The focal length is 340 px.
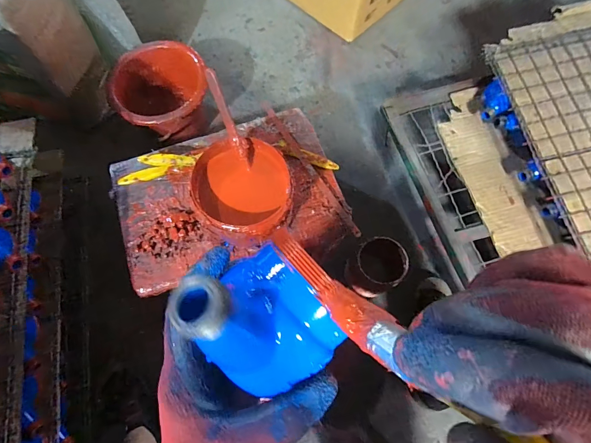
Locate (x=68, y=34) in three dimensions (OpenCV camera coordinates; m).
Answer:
(-0.476, -0.392, 0.685)

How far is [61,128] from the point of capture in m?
0.765

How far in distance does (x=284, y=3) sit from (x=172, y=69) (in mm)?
469

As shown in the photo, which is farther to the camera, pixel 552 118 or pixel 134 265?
pixel 552 118

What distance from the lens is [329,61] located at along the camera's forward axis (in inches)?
38.85

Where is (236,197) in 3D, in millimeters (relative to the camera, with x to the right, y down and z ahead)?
(-89, -35, 498)

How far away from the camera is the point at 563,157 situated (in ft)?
2.184

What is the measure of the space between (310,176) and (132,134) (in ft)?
1.970

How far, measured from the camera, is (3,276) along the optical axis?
0.529m

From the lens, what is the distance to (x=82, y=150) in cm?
81.2

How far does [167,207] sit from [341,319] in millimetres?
514

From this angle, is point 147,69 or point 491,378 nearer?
point 491,378

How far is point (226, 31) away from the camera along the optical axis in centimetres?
100.5

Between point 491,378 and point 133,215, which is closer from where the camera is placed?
point 491,378

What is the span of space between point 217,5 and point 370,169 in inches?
27.64

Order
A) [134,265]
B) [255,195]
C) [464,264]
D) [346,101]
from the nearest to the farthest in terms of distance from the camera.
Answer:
1. [255,195]
2. [134,265]
3. [464,264]
4. [346,101]

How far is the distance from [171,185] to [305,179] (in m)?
0.251

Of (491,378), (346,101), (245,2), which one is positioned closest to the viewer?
(491,378)

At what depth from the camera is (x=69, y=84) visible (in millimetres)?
748

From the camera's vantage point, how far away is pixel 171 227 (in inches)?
22.82

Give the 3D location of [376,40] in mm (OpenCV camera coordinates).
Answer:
(228, -522, 1012)

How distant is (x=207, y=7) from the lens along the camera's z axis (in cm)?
103.8

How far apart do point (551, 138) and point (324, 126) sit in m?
0.464
